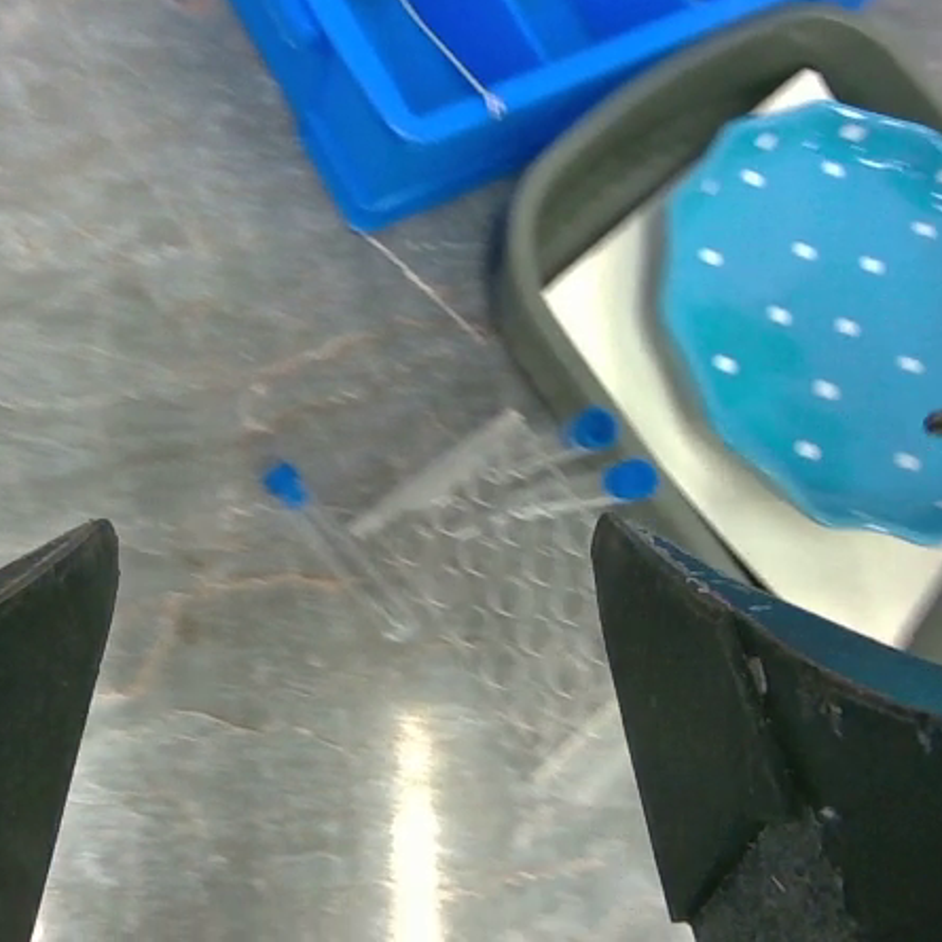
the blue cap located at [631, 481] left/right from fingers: 9 cm to the right.
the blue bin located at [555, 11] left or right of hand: Right.
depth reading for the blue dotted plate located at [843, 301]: 36 cm.
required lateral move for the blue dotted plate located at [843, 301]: Right.
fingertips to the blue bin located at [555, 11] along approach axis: 35 cm.
